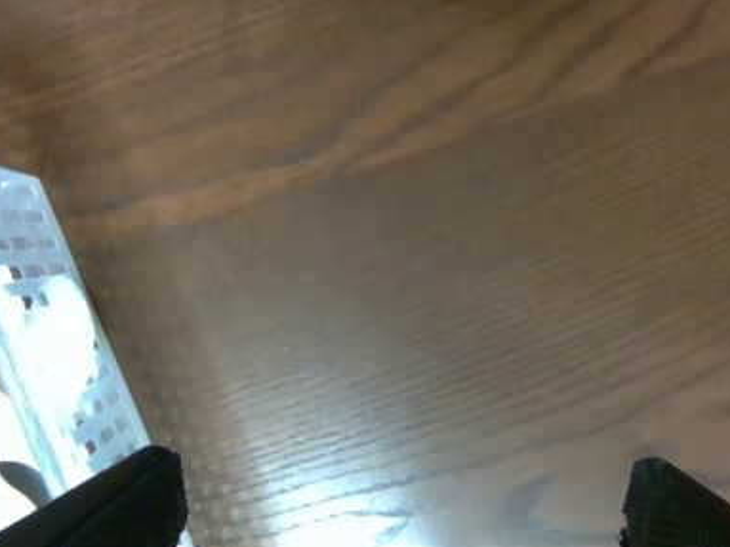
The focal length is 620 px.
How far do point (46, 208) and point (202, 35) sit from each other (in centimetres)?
11.6

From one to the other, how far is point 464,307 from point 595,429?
9.4 centimetres

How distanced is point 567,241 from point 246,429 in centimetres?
19.1

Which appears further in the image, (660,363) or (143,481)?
(660,363)

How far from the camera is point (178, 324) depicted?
1.065ft

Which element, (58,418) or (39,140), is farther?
(39,140)

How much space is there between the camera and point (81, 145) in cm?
32.0

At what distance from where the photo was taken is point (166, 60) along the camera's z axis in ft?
1.028

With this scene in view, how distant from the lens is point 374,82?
0.307 meters

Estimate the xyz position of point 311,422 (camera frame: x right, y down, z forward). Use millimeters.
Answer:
(-27, 77, 324)

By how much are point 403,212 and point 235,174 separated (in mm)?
87

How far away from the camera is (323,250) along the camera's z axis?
316 millimetres

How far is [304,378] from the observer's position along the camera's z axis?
1.057 ft

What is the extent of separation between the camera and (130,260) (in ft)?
1.061

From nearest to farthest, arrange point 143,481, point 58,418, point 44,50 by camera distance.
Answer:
point 143,481, point 58,418, point 44,50

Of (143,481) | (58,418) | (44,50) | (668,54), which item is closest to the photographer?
(143,481)

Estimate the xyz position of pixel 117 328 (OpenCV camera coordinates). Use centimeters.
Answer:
(-12.8, 2.9, 32.7)

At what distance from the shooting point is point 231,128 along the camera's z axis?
314 mm

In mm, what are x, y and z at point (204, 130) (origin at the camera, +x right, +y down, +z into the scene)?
(-80, -72, 315)

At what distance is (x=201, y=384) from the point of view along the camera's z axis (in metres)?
0.326

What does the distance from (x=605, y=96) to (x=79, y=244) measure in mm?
276

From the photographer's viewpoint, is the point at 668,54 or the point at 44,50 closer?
the point at 668,54

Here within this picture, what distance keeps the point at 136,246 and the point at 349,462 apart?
0.513ft
